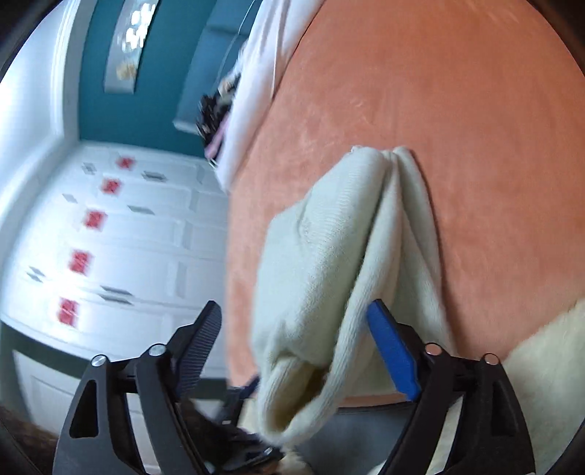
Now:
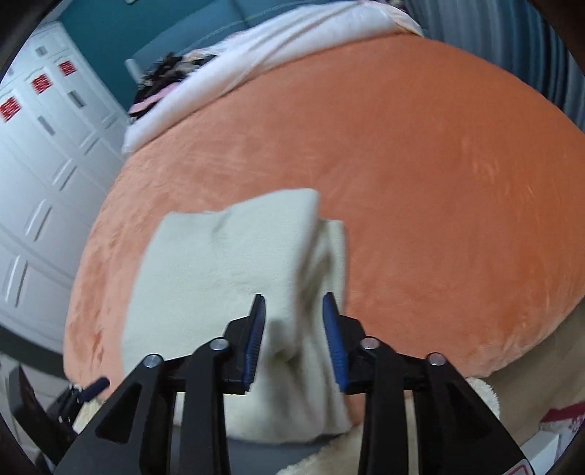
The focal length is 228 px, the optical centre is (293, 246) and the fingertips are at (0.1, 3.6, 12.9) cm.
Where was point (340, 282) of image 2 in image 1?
[426, 208]
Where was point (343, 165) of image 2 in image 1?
[387, 92]
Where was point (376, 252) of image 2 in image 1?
[451, 160]
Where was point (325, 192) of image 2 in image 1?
[383, 126]
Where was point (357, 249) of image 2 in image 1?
[433, 164]
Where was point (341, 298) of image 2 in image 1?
[432, 225]
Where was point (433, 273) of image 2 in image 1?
[517, 156]
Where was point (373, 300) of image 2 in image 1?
[467, 214]
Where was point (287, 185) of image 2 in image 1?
[352, 141]
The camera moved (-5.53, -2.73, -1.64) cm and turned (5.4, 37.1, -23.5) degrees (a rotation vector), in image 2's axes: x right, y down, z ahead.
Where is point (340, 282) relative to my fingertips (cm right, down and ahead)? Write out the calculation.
In image 1: (426, 208)
Lens distortion: too large to triangulate
Depth by eye ≈ 21.6 cm
Right of the camera = (x − centre x) × depth / focal length = (340 − 293) × 21.6 / 228 = 4.5 cm
Down from the camera = (y − centre y) × depth / focal length = (282 − 246) × 21.6 / 228 = 3.4 cm
From the fingertips = (right, down, depth) − fingertips = (4.5, 3.4, 21.6) − (0.1, 3.6, 12.9) = (4.4, -0.2, 8.7) cm
Would closing now pinch that exact spot? no
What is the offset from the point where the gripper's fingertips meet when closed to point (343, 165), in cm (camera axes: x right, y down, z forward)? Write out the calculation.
In image 1: (387, 92)
Lens distortion: too large to triangulate
Depth by eye ≈ 31.5 cm
Right of the camera ≈ 7.4 cm
Down from the camera ≈ -11.9 cm
From the fingertips = (right, down, depth) − fingertips = (7.4, -11.9, 31.5) − (0.1, 3.6, 12.9) = (7.3, -15.5, 18.6) cm
Would closing now pinch that exact spot? no
